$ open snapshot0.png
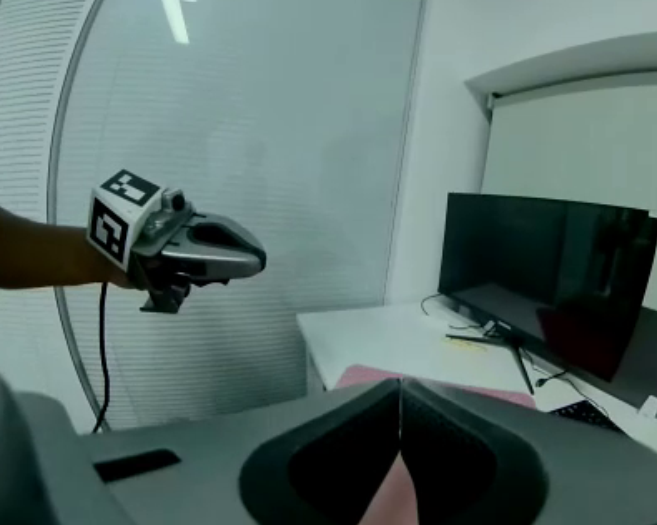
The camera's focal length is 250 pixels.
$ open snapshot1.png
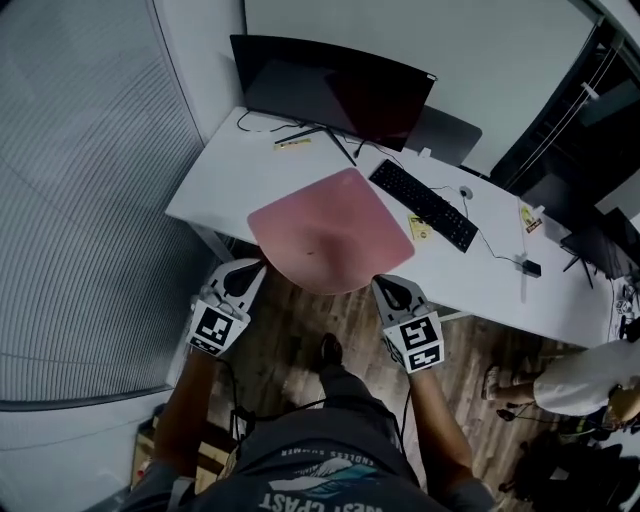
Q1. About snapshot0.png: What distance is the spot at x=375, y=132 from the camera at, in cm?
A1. Its depth is about 83.4 cm.

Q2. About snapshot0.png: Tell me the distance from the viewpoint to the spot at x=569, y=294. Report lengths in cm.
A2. About 38.7 cm.

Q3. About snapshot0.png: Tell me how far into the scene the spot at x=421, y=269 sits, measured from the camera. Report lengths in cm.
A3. Maybe 102.2 cm.

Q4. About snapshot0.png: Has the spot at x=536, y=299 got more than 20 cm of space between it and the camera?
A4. Yep

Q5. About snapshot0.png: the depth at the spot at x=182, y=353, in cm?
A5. Its depth is about 82.2 cm.

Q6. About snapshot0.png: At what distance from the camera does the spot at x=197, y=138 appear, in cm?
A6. Depth: 70.0 cm.

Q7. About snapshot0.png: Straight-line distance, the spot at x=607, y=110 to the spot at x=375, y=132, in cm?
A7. Around 83.4 cm.

